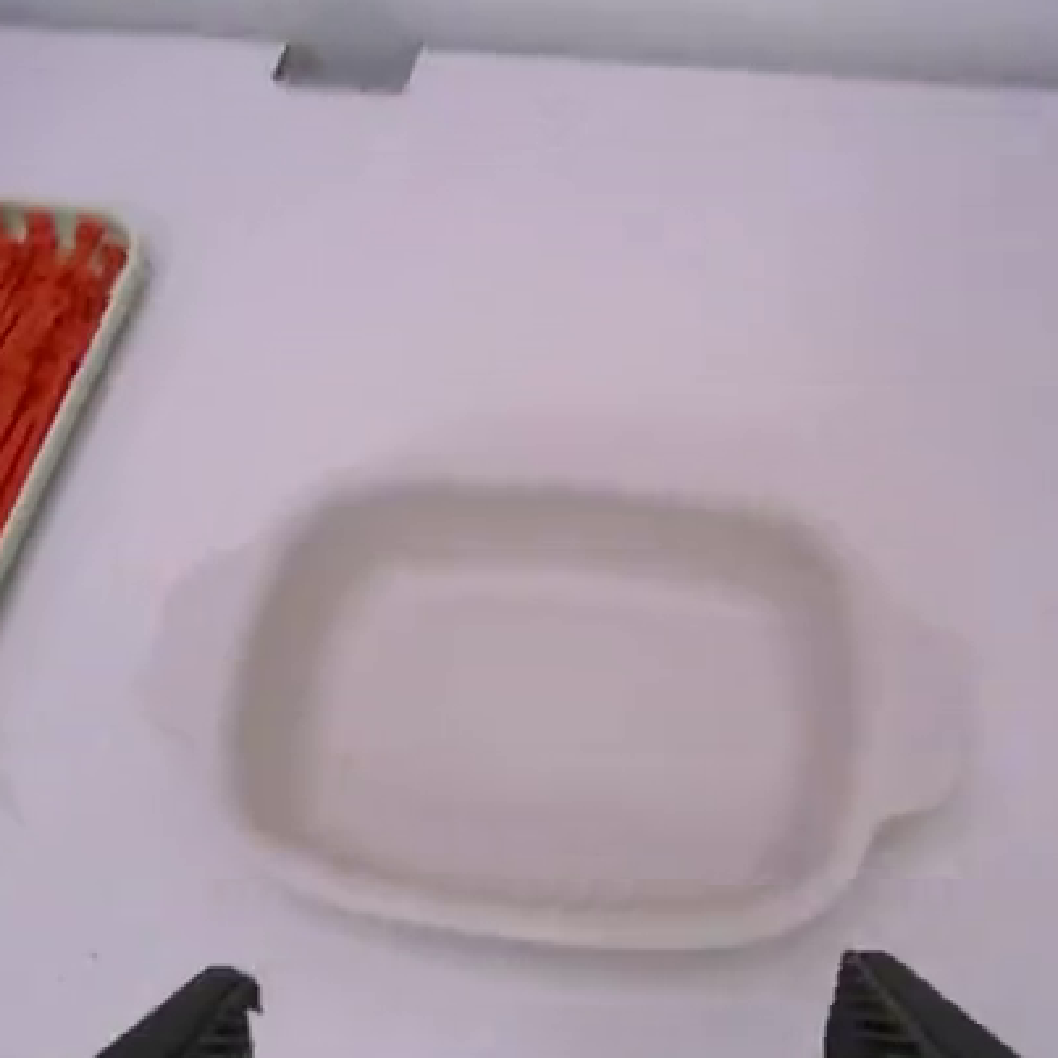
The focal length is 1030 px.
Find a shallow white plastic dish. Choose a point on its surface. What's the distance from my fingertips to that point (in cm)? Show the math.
Where the fingertips would meet: at (548, 1017), depth ≈ 9.5 cm
Shallow white plastic dish: at (565, 718), depth ≈ 33.5 cm
Forward = object depth - fingertip depth = 33.5 - 9.5 = 24.0 cm
Right of the fingertips ≈ 0.7 cm
Down from the fingertips ≈ -0.9 cm
Distance = √(forward² + right² + down²) = √(24.0² + 0.7² + (-0.9)²) = 24.0 cm
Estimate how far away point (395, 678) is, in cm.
34.4
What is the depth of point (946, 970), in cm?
29.6
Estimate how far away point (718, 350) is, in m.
0.398
